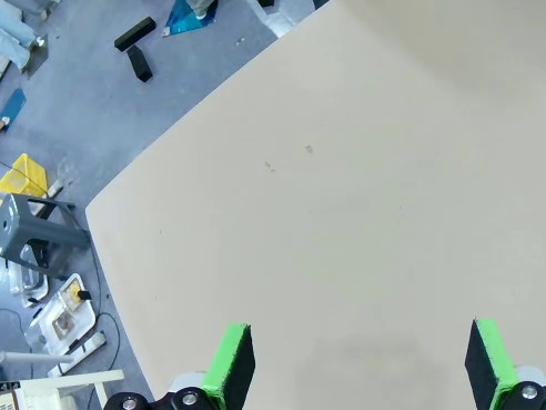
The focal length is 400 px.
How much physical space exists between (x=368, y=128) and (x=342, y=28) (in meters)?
0.167

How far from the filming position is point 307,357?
1.432 feet

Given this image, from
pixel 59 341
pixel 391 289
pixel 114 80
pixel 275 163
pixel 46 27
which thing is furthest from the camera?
pixel 46 27

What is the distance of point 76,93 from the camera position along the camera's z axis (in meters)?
2.277

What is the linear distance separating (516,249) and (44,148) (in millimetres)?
2626

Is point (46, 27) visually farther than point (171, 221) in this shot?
Yes

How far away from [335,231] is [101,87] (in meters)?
2.158

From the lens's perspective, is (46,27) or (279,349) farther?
(46,27)

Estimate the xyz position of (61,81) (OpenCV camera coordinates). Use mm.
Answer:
(-1463, -839, 2411)

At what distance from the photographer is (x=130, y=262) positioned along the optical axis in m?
0.579

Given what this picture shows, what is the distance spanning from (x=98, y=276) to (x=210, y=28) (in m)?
1.351

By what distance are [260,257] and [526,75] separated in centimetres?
40.3

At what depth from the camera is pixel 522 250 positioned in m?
0.366

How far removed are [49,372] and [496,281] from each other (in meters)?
2.168

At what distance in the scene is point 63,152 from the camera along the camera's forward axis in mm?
2178

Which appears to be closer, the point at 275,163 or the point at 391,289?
the point at 391,289

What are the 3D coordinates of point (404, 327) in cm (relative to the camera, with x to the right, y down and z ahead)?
(14.0, 13.2, 40.1)

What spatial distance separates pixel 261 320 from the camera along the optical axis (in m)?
0.472

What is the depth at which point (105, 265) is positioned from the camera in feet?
1.974

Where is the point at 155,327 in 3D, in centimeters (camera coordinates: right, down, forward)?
(-16.6, 17.2, 53.3)

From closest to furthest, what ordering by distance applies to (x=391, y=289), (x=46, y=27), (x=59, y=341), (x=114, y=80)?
(x=391, y=289) → (x=59, y=341) → (x=114, y=80) → (x=46, y=27)

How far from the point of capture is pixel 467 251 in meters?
0.392

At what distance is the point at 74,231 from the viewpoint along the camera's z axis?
1.836m
